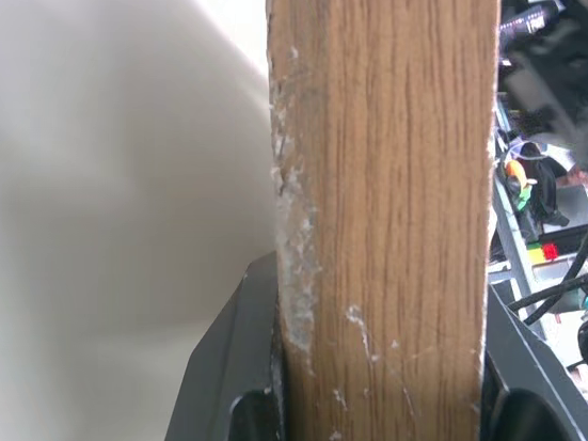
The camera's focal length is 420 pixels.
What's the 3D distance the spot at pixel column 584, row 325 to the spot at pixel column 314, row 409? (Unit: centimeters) 32.0cm.
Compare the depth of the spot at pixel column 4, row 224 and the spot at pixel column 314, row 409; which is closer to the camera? The spot at pixel column 314, row 409.
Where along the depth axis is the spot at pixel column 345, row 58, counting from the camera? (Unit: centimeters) 5.5cm.
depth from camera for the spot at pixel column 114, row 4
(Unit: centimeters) 12.8cm.
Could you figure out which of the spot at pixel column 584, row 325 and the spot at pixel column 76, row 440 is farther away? The spot at pixel column 584, row 325.
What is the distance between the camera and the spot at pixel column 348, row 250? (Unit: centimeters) 5.6cm.
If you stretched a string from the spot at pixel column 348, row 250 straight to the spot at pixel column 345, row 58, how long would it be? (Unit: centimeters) 2.5cm.
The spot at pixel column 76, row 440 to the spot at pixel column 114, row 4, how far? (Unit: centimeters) 12.0cm.
